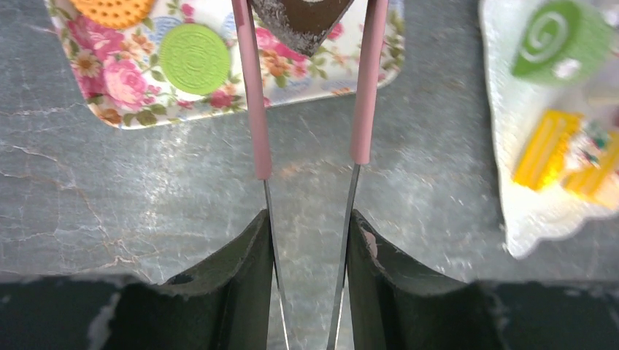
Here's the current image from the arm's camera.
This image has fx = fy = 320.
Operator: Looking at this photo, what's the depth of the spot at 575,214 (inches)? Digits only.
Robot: 12.3
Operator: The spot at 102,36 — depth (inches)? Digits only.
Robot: 7.7
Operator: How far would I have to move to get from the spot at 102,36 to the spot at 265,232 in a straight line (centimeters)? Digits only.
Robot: 17.9
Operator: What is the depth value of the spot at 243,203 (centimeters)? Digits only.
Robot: 25.4
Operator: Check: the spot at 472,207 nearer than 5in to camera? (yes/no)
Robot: no
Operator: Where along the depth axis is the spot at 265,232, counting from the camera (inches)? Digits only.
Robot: 4.4
